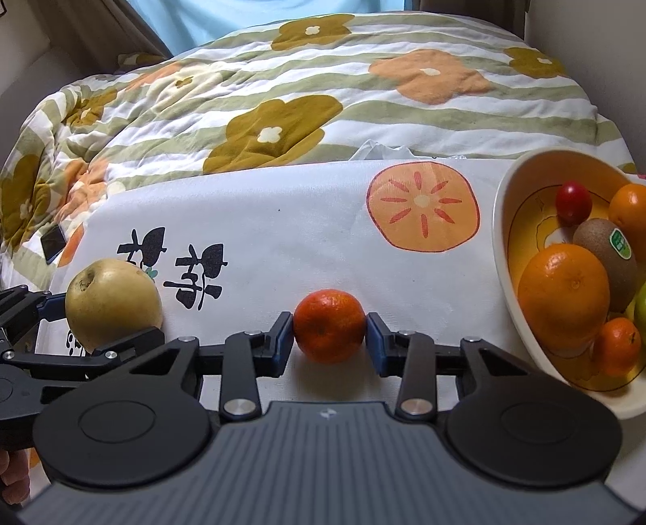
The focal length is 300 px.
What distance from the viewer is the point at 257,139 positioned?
56.4cm

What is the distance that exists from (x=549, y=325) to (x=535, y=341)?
0.035ft

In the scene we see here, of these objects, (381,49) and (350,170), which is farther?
(381,49)

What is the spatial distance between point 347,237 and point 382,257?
2.8cm

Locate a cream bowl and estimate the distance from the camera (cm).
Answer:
[505,250], 14.9 cm

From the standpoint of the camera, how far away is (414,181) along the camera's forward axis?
0.714 feet

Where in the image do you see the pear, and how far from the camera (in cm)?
(113, 303), 14.4 cm

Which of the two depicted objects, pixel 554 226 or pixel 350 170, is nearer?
pixel 554 226

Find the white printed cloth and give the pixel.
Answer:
(283, 226)

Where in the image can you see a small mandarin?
(329, 325)

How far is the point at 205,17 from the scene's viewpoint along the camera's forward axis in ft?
3.369

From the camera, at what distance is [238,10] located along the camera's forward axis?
1.020 meters

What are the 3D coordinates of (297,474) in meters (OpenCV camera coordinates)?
(-0.005, 0.037, 0.039)

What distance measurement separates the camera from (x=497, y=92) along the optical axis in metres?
0.552

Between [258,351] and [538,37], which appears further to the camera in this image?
[538,37]

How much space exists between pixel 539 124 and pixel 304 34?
29.89 inches

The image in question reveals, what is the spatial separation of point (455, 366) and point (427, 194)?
15.0 cm

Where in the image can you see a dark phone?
[53, 242]

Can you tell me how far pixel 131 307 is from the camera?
151mm

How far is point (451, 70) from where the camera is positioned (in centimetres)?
60.3

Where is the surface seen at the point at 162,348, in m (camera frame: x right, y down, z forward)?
(-0.052, 0.031, 0.081)

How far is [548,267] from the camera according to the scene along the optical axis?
122 mm
